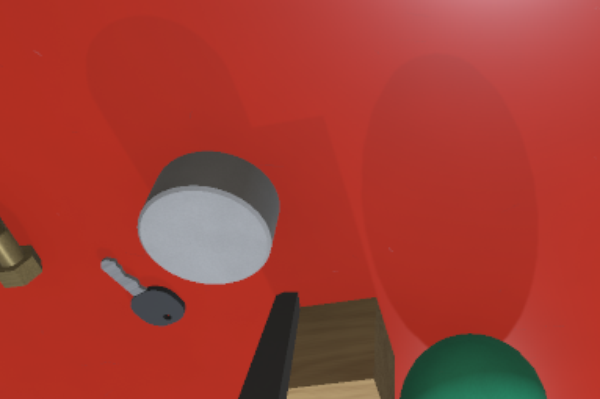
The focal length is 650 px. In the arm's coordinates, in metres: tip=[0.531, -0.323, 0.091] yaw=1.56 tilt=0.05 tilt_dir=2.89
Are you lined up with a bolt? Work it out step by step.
Bolt: pixel (0, 240)
Spot straight below the gripper: (426, 7)
Gap right in the picture ≈ -0.170 m
Gap up in the picture ≈ -0.097 m
Picture right, in the arm's axes = (cos(yaw), sin(yaw)) = (cos(1.56), sin(1.56)) = (0.011, 1.000)
Picture up, in the arm's axes = (-sin(yaw), cos(yaw)) = (-1.000, 0.011)
Move = gap right × picture right + gap up × picture up = -0.170 × (0.011, 1.000) + (-0.097) × (-1.000, 0.011) = (0.095, -0.171) m
Target = tip + move = (0.531, -0.323) + (0.095, -0.171) = (0.626, -0.494) m
Length of the move = √(0.095² + (-0.171)²) = 0.196 m
Lined up (within 0.02 m)? 0.196 ≥ 0.02, so no
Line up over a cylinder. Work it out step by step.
Cylinder: pixel (210, 218)
Spot straight below the gripper: (426, 7)
Gap right in the picture ≈ -0.077 m
Gap up in the picture ≈ -0.073 m
Picture right, in the arm's axes = (cos(yaw), sin(yaw)) = (cos(1.56), sin(1.56)) = (0.011, 1.000)
Picture up, in the arm's axes = (-sin(yaw), cos(yaw)) = (-1.000, 0.011)
Move = gap right × picture right + gap up × picture up = -0.077 × (0.011, 1.000) + (-0.073) × (-1.000, 0.011) = (0.072, -0.078) m
Target = tip + move = (0.531, -0.323) + (0.072, -0.078) = (0.603, -0.401) m
Length of the move = √(0.072² + (-0.078)²) = 0.106 m
Lined up to begin with (within 0.02 m)? 0.106 ≥ 0.02, so no
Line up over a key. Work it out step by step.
Key: pixel (149, 298)
Spot straight below the gripper: (426, 7)
Gap right in the picture ≈ -0.121 m
Gap up in the picture ≈ -0.139 m
Picture right, in the arm's axes = (cos(yaw), sin(yaw)) = (cos(1.56), sin(1.56)) = (0.011, 1.000)
Picture up, in the arm's axes = (-sin(yaw), cos(yaw)) = (-1.000, 0.011)
Move = gap right × picture right + gap up × picture up = -0.121 × (0.011, 1.000) + (-0.139) × (-1.000, 0.011) = (0.138, -0.123) m
Target = tip + move = (0.531, -0.323) + (0.138, -0.123) = (0.669, -0.446) m
Length of the move = √(0.138² + (-0.123)²) = 0.185 m
Lined up to begin with (within 0.02 m)? 0.185 ≥ 0.02, so no
